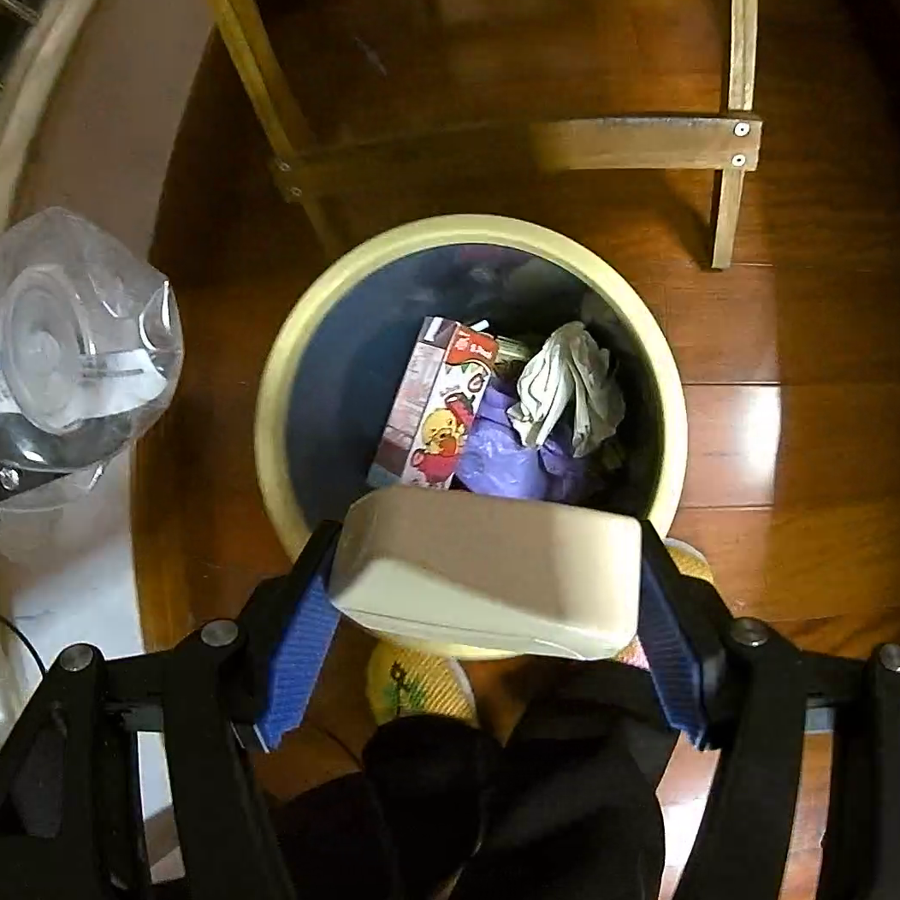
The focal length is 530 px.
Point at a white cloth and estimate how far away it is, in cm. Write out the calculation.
Location: (570, 368)
Edges: (531, 359), (604, 440)
Size in pixels = sqrt((604 - 531)**2 + (440 - 359)**2) = 109 px
Actual size ~ 7.7 cm
Depth = focal length * actual size / size in pixels = 530 * 7.7 / 109 = 37.4 cm
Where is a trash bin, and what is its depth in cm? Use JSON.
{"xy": [337, 360], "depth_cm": 34.6}
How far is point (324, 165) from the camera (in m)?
0.424
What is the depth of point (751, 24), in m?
0.276
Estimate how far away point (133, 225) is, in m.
0.535
